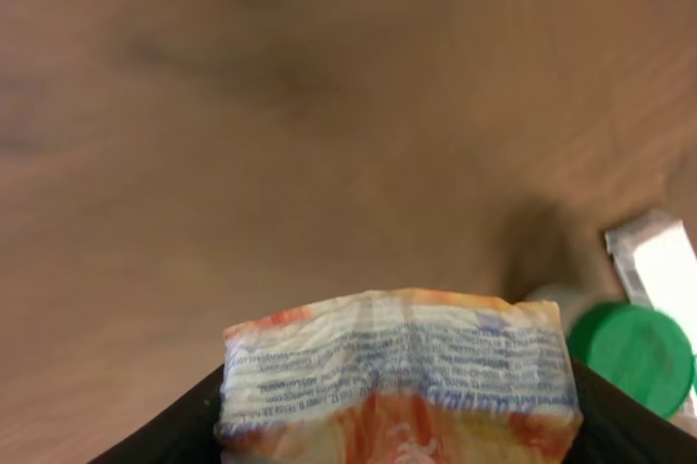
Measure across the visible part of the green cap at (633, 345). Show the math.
Real size ≈ 6.7 cm
Endpoints: (586, 313), (690, 385)
Size in the image = √((690 - 586)² + (385 - 313)²) = 126 px
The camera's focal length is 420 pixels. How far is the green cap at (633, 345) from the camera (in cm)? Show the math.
Distance from the camera = focal length · real size / size in the image = 420 · 6.7 / 126 = 22.3 cm
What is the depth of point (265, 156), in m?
0.282
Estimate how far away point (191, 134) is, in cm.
27.4
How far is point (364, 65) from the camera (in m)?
0.296
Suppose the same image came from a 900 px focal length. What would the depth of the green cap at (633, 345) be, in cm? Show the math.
Distance from the camera = focal length · real size / size in the image = 900 · 6.7 / 126 = 47.9 cm
